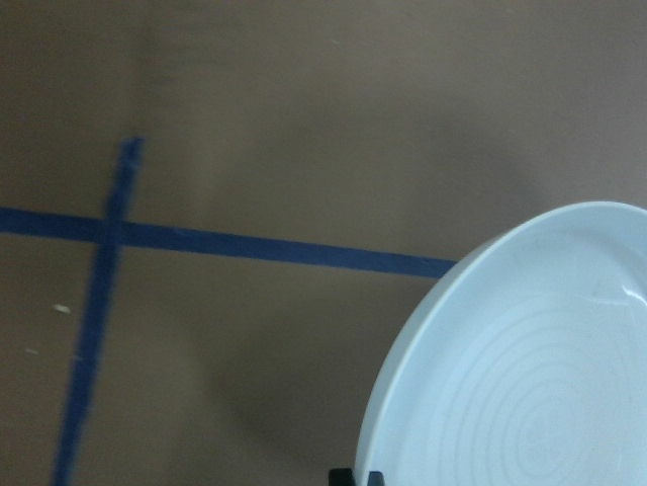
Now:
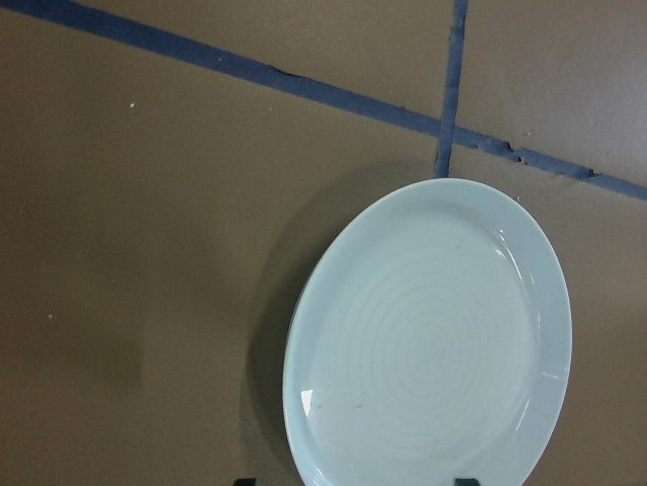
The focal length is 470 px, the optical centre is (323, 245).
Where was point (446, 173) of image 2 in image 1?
out of view
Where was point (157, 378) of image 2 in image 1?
out of view
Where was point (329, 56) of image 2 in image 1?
out of view
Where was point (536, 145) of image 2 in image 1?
out of view
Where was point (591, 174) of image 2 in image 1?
out of view
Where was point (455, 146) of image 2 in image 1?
out of view
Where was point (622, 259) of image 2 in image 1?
out of view
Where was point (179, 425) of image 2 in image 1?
out of view
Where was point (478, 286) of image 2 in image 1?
out of view
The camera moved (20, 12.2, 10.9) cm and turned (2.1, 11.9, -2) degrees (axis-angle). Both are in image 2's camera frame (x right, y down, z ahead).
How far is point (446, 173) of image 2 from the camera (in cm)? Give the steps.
Match in image 1: out of view, so can't triangulate
Depth by eye: about 25.9 cm
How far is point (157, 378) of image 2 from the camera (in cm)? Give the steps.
Match in image 1: out of view, so can't triangulate
Depth by eye: about 19.3 cm
